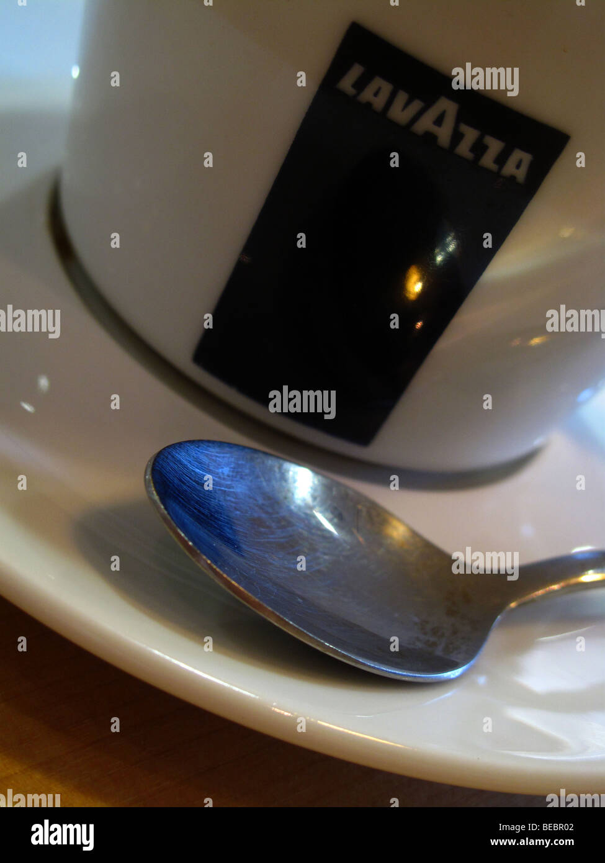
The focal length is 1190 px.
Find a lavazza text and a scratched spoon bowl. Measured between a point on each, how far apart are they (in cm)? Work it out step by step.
Lavazza text: at (435, 123), depth: about 12.5 cm
Scratched spoon bowl: at (338, 561), depth: about 13.7 cm
Gap across the image: about 4.8 cm
Depth gap = 13.7 - 12.5 = 1.2 cm
Total distance = sqrt(gap across the image^2 + depth gap^2) = sqrt(4.8^2 + 1.2^2) = 4.9 cm
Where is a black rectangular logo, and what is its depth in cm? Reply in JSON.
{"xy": [373, 234], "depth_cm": 13.4}
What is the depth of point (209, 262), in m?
0.142
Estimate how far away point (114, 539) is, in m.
0.129
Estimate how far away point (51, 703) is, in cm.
12.3
